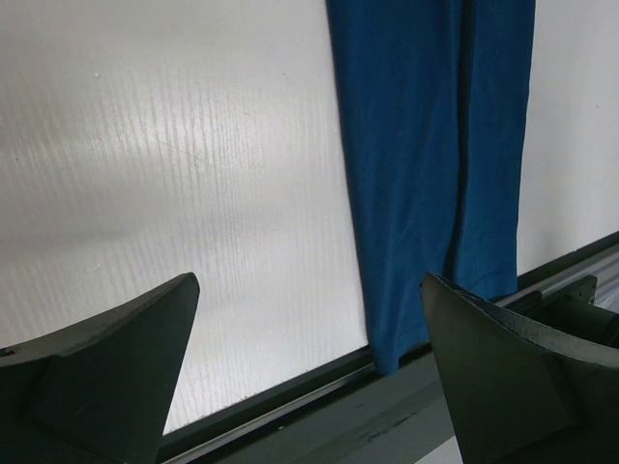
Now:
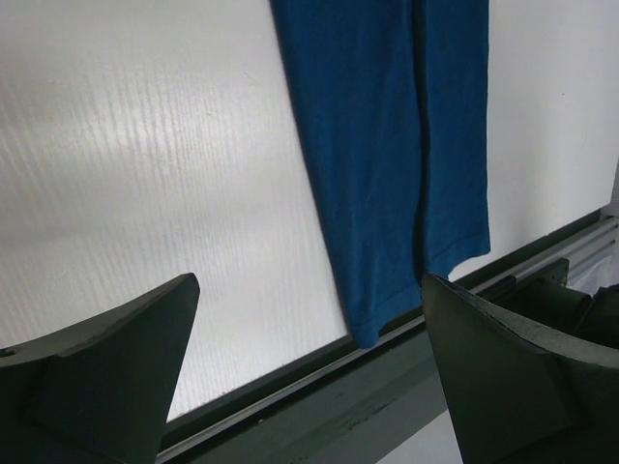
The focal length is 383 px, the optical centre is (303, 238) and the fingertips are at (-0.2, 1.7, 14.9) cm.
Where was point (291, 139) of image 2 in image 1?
[327, 143]
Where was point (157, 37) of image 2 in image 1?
[201, 35]
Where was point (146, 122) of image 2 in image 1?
[185, 119]
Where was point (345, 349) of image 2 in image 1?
[369, 358]
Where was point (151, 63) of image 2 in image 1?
[193, 61]
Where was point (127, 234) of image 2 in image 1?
[160, 231]
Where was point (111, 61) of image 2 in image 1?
[155, 57]
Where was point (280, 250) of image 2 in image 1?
[309, 254]
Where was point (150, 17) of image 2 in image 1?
[196, 16]
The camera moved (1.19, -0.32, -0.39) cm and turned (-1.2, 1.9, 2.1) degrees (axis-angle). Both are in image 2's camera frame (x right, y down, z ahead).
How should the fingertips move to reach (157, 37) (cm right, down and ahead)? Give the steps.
Same point in image 1: (201, 35)
Lens distortion: small
Without the rotation = (201, 35) rotated by (1.2, -1.9, -2.1) degrees = (178, 27)
Parallax in x = 178 - 157 = 21 px
Pixels from centre = 178 - 303 = -125 px
Depth = (focal length * move right - pixels from centre * move ahead) / parallax = (383 * 1.19 - (-125) * (-0.39)) / 21 = (455.77 - 48.75) / 21 = 407.02 / 21 = 19.4 cm
Right of the camera = (x - centre x) * depth / focal length = (157 - 303) * 19.4 / 383 = -7.4 cm
Down from the camera = (y - centre y) * depth / focal length = (37 - 238) * 19.4 / 383 = -10.2 cm
From the fingertips = (right, down, depth) - fingertips = (-7.4, -10.2, 19.4) - (-0.2, 1.7, 14.9) = (-7.2, -11.9, 4.5) cm
Between the fingers? no
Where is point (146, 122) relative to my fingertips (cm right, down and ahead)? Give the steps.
Same point in image 1: (185, 119)
Lens distortion: small
Without the rotation = (185, 119) rotated by (1.2, -1.9, -2.1) degrees = (166, 113)
Parallax in x = 166 - 146 = 20 px
Pixels from centre = 166 - 303 = -137 px
Depth = (focal length * move right - pixels from centre * move ahead) / parallax = (383 * 1.19 - (-137) * (-0.39)) / 20 = (455.77 - 53.43) / 20 = 402.34 / 20 = 20.1 cm
Right of the camera = (x - centre x) * depth / focal length = (146 - 303) * 20.1 / 383 = -8.2 cm
Down from the camera = (y - centre y) * depth / focal length = (122 - 238) * 20.1 / 383 = -6.1 cm
From the fingertips = (right, down, depth) - fingertips = (-8.2, -6.1, 20.1) - (-0.2, 1.7, 14.9) = (-8.0, -7.8, 5.2) cm
Between the fingers? no
